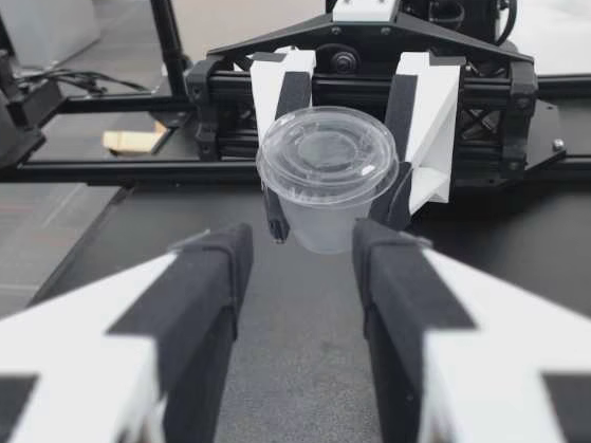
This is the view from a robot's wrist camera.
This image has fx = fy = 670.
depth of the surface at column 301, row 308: 498 millimetres
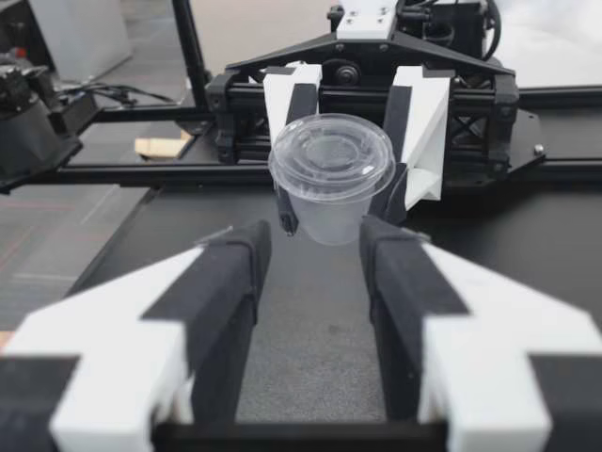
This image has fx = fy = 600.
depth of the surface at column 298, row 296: 499 millimetres
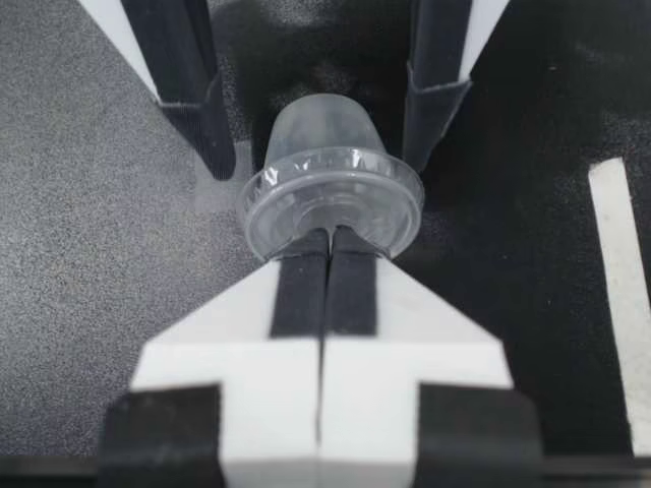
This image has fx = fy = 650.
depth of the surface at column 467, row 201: 177 millimetres
